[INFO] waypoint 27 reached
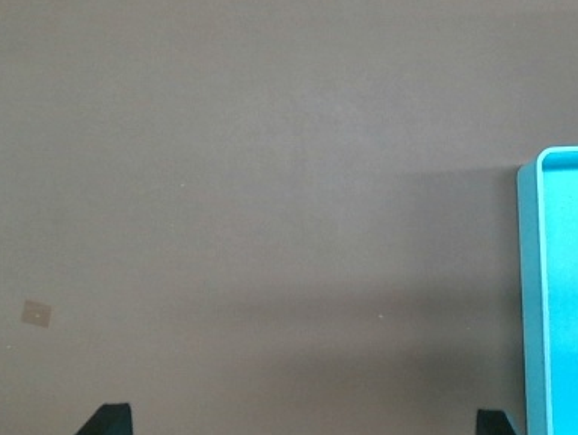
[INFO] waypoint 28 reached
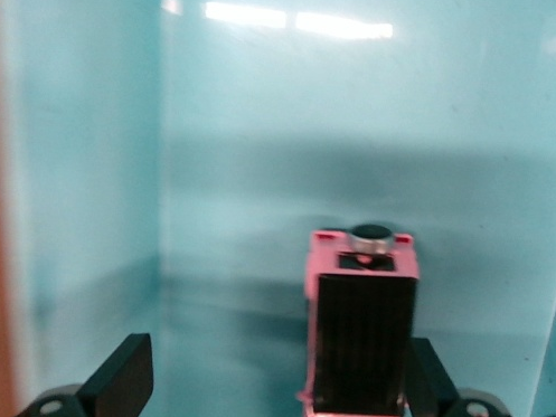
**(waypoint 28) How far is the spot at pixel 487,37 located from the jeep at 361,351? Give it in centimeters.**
I get 16.0 cm.

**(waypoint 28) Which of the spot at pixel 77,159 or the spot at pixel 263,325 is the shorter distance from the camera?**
That would be the spot at pixel 77,159.

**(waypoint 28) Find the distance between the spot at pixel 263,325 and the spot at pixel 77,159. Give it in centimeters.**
Close to 13.8 cm.

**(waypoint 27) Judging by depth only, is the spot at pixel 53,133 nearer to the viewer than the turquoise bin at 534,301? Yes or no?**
no

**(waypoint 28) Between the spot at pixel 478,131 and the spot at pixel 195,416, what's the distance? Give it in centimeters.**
approx 23.2 cm

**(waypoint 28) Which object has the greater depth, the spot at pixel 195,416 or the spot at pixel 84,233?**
It's the spot at pixel 195,416.

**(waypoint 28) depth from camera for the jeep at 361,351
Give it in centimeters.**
Roughly 19.0 cm from the viewpoint.

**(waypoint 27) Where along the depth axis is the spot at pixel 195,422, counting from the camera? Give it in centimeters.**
The spot at pixel 195,422 sits about 60.9 cm away.

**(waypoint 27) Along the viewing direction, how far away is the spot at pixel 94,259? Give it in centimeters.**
It's roughly 61.8 cm from the lens.

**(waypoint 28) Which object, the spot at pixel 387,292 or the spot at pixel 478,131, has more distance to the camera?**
The spot at pixel 478,131 is farther.

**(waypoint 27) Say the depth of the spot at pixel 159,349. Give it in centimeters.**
Its depth is about 61.2 cm.

